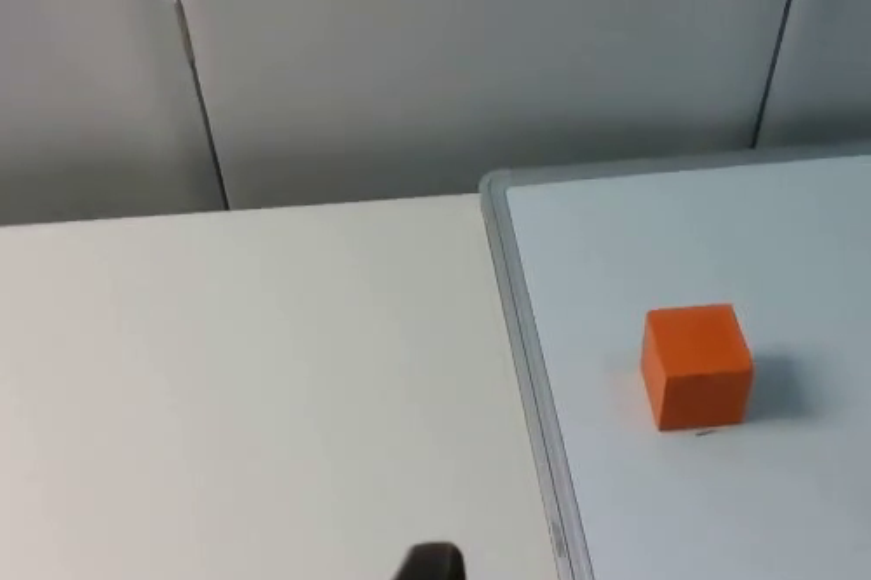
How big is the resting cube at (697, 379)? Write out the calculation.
Physical size: about 6.8 cm
Opposite edges: (691, 306), (702, 426)
Size in pixels = sqrt((702 - 691)^2 + (426 - 306)^2) = 121 px
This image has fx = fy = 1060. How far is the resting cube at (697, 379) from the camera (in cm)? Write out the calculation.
Depth = focal length * physical size / size in pixels = 1060 * 6.8 / 121 = 59.6 cm
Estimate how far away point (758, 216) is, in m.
0.736
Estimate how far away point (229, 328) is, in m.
0.666
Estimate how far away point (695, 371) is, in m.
0.573
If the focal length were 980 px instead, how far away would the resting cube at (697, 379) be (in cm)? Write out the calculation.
Depth = focal length * physical size / size in pixels = 980 * 6.8 / 121 = 55.1 cm
